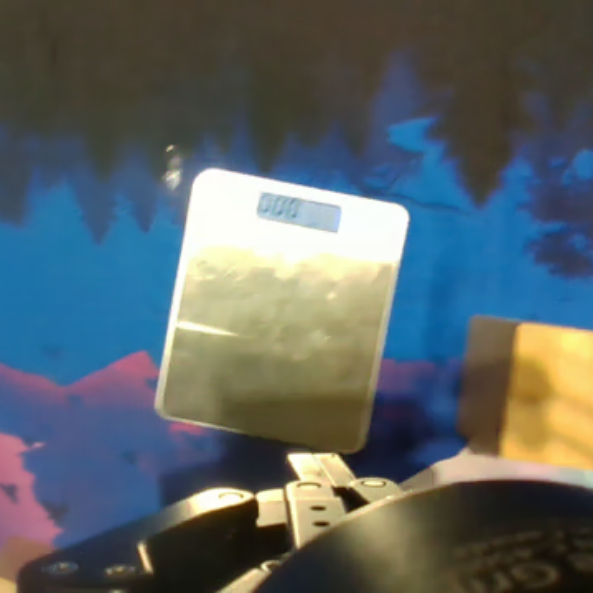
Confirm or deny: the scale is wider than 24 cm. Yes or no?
No.

